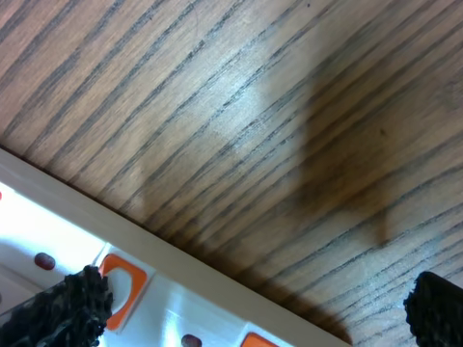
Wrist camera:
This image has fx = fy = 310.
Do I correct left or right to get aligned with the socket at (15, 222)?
Left
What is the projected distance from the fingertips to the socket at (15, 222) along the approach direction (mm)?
12 mm
